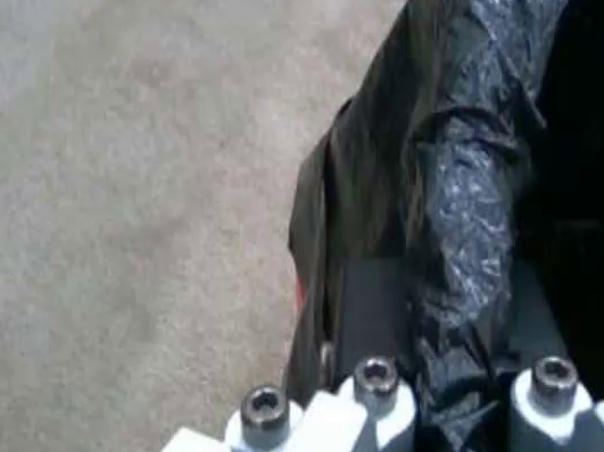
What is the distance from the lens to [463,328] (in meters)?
0.092

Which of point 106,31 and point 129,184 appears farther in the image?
point 106,31

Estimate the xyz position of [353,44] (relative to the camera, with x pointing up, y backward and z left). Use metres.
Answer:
(0.192, -0.792, -0.077)

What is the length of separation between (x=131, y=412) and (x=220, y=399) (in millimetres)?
67

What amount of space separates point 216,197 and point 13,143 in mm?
180

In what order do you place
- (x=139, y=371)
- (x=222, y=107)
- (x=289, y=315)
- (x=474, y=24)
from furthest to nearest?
(x=222, y=107) → (x=289, y=315) → (x=139, y=371) → (x=474, y=24)

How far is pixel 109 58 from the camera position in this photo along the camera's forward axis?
0.631m

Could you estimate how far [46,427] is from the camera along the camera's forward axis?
0.418 m

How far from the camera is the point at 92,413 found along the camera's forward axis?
0.431 m

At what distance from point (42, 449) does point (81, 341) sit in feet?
0.228

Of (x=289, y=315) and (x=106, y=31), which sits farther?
(x=106, y=31)

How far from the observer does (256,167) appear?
610 mm

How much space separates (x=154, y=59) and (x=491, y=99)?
0.594 metres

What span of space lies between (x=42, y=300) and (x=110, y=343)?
5.8cm

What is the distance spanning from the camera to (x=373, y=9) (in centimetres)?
86.4

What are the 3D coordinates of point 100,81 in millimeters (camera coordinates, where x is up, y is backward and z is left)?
(112, -611, 203)

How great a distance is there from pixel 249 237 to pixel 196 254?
0.179 ft

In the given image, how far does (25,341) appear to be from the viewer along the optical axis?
447mm

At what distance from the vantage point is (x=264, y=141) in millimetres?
635

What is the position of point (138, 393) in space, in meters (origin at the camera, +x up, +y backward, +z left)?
(-0.098, -0.448, 0.124)

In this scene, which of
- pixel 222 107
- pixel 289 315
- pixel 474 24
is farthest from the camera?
pixel 222 107

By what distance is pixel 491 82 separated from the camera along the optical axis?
0.106 metres

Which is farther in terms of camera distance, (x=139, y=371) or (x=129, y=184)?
(x=129, y=184)
